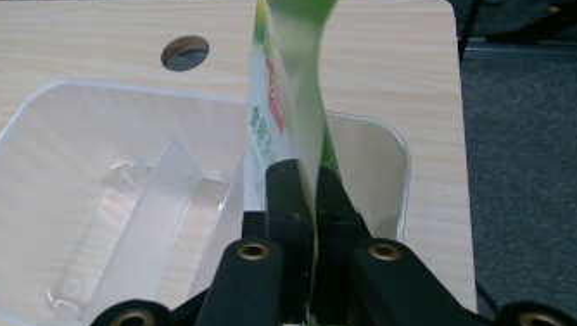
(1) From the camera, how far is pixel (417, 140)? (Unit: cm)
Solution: 29.2 centimeters
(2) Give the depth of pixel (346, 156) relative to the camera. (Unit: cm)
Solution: 22.1 centimeters
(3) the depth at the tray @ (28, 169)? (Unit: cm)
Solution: 23.2 centimeters
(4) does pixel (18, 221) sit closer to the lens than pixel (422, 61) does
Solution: yes
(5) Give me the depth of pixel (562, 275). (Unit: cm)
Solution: 81.6 centimeters
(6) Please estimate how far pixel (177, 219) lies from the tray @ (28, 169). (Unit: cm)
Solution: 10.1 centimeters
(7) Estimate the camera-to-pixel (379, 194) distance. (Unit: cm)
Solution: 22.5 centimeters
